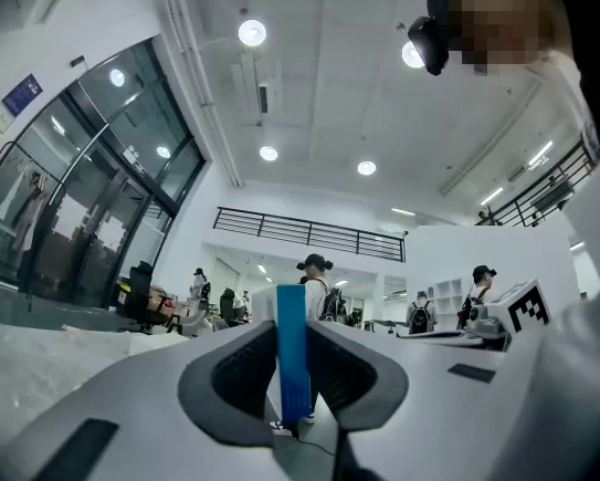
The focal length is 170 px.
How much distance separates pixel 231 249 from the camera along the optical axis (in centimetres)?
448.5

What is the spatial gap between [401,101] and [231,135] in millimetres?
4741

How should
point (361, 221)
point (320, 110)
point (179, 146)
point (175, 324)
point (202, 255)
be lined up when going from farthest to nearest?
point (361, 221) → point (202, 255) → point (320, 110) → point (179, 146) → point (175, 324)

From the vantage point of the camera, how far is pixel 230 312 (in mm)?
2426

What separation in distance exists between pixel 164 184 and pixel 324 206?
4.39 metres

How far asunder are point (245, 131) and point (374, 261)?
5.33 m

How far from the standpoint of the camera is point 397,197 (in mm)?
5252

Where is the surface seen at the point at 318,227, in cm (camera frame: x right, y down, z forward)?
(54.9, -38.8, 486.2)

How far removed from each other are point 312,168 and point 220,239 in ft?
12.36

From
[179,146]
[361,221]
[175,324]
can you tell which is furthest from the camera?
[361,221]

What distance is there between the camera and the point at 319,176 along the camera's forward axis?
538.3 cm

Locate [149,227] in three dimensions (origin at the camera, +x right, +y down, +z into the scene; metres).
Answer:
(-3.143, -0.286, 2.755)

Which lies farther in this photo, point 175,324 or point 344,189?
point 344,189

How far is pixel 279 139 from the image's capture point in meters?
4.56

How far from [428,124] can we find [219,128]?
5.35 metres

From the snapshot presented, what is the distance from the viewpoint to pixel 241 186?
530.4cm

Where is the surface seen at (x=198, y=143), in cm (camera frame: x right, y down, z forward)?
(-260.1, -254.5, 354.2)

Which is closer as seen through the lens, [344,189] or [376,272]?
[376,272]

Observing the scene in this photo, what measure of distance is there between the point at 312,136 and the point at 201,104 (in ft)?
9.67

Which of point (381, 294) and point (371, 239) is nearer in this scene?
point (381, 294)

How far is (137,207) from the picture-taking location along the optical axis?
2319 mm

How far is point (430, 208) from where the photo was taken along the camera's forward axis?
5.19 metres

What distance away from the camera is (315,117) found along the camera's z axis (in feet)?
12.35
